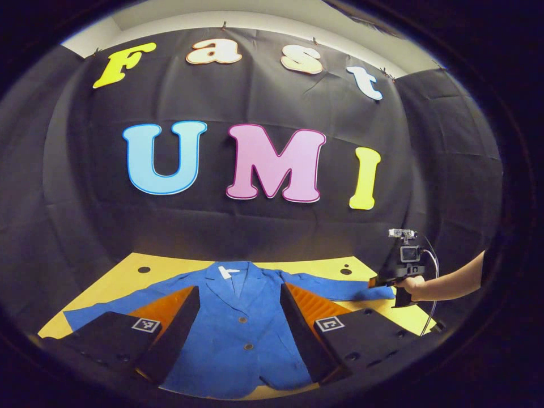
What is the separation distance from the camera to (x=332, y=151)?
0.618m

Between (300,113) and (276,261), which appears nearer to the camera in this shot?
(300,113)

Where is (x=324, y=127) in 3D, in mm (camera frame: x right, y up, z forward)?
(201, 310, 584)

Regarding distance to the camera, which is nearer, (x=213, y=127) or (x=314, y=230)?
(x=213, y=127)

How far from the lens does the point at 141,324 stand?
0.167 feet

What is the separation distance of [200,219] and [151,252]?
1.053ft

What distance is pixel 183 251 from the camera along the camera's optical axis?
66.3cm

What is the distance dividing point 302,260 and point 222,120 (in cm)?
71.9

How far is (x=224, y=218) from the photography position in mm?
634

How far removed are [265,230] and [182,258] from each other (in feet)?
1.261

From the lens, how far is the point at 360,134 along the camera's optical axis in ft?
2.024

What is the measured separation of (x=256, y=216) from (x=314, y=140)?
0.368 metres

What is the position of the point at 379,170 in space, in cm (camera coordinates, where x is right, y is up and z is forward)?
(47.2, 16.4, 67.4)

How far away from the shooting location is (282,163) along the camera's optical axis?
595 mm

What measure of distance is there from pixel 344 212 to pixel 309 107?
0.480 m

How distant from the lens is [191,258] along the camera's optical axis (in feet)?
2.229

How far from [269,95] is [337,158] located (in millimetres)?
350

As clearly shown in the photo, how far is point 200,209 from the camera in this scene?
1.979 ft

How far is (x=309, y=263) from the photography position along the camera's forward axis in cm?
73.3

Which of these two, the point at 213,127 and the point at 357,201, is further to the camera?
the point at 357,201

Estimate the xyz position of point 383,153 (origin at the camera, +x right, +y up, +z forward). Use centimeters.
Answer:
(49.9, 24.6, 65.3)
